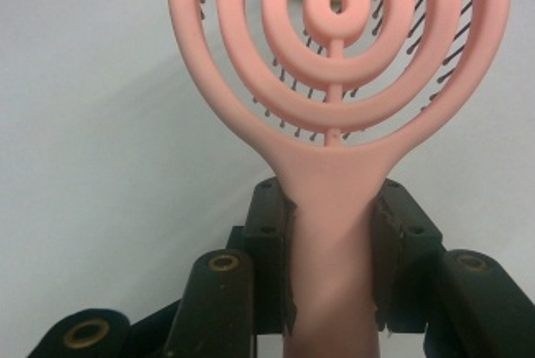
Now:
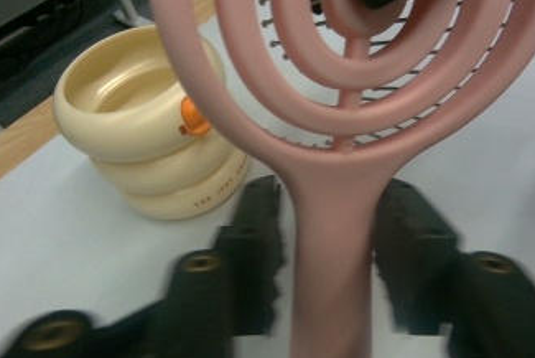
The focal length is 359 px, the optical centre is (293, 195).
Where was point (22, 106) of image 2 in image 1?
out of view
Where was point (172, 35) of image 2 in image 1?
moved
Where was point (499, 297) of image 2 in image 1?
on the gripper
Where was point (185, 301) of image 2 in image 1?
on the gripper
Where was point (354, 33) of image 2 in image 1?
moved
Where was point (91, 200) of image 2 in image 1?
out of view
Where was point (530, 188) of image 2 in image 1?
out of view
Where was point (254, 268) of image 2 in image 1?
on the gripper
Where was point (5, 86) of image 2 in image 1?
out of view
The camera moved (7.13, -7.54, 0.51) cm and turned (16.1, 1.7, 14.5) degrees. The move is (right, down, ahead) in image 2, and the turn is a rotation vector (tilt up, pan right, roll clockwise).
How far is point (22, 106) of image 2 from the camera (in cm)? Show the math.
Same point in image 1: out of view, so can't triangulate
Depth by eye ≈ 138.9 cm
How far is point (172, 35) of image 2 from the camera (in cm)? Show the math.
Same point in image 1: it moved, so can't triangulate
Depth by eye ≈ 6.1 cm
